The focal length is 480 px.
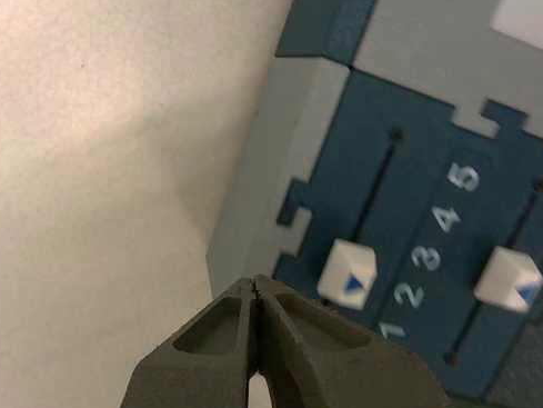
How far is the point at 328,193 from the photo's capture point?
16.5 cm

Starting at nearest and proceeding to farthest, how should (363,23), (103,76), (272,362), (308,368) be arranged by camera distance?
(308,368) → (272,362) → (363,23) → (103,76)

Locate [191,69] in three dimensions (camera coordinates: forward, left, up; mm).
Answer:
(222, 38, 63)

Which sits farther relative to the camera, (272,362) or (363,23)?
(363,23)

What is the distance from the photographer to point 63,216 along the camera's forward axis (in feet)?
0.75

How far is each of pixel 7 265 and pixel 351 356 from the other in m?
0.21

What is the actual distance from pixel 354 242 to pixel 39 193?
0.15m

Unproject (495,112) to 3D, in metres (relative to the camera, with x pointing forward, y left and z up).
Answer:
(0.166, -0.073, 0.030)

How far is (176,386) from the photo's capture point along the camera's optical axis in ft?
0.24

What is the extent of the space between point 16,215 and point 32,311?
0.05 metres

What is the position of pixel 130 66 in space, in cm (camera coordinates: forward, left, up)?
(21.7, 6.5, 6.3)

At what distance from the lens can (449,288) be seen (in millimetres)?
184

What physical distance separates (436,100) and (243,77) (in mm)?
98

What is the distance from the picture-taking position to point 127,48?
0.21 meters

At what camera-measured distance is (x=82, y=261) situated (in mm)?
238

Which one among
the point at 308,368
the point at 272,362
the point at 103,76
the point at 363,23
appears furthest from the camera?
the point at 103,76

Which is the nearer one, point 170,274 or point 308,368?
point 308,368

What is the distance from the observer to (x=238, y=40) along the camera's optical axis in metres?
0.22

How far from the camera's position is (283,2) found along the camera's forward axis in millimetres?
222

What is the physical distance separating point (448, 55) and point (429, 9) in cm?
1.5

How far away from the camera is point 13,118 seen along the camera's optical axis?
21.2cm

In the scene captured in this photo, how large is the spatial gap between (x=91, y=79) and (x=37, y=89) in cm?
2.5

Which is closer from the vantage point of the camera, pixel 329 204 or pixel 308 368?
pixel 308 368
